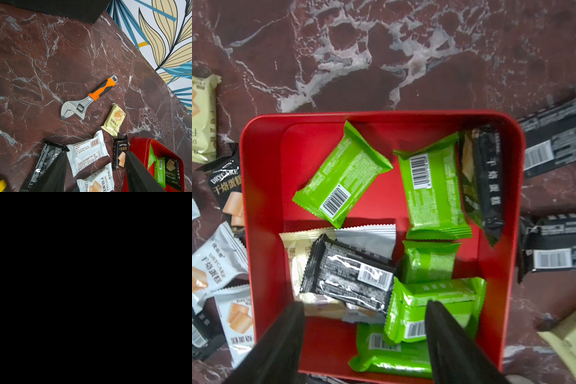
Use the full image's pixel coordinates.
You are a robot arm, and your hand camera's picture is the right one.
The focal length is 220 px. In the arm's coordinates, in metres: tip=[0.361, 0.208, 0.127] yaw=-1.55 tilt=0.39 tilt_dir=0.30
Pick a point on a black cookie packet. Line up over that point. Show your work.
Black cookie packet: at (348, 272)
Going straight down, the gripper lands at: (376, 237)
Offset right in the image ~ -0.023 m
Offset up in the image ~ -0.025 m
Image right, in the arm's axes = (cos(yaw), sin(yaw)) = (cos(-1.55), sin(-1.55)) = (0.021, -1.000)
Image up, in the arm's axes = (-sin(yaw), cos(yaw)) = (1.000, 0.021)
Move = offset right * image right + offset up * image up = -0.023 * (0.021, -1.000) + (-0.025) * (1.000, 0.021) = (-0.025, 0.022) m
New position = tip + move = (0.361, 0.208) + (-0.025, 0.022) = (0.336, 0.230) m
Distance to move = sqrt((-0.025)**2 + 0.022**2) = 0.033 m
Lined up before moving (within 0.02 m)? 0.033 >= 0.02, so no
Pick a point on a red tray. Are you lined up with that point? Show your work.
Red tray: at (247, 199)
Going straight down, the gripper lands at: (376, 237)
Offset right in the image ~ -0.092 m
Offset up in the image ~ 0.037 m
Image right, in the arm's axes = (cos(yaw), sin(yaw)) = (cos(-1.55), sin(-1.55)) = (0.021, -1.000)
Image up, in the arm's axes = (-sin(yaw), cos(yaw)) = (1.000, 0.021)
Move = offset right * image right + offset up * image up = -0.092 * (0.021, -1.000) + 0.037 * (1.000, 0.021) = (0.035, 0.093) m
New position = tip + move = (0.361, 0.208) + (0.035, 0.093) = (0.396, 0.301) m
Distance to move = sqrt(0.035**2 + 0.093**2) = 0.099 m
Lined up (within 0.02 m)? 0.099 >= 0.02, so no
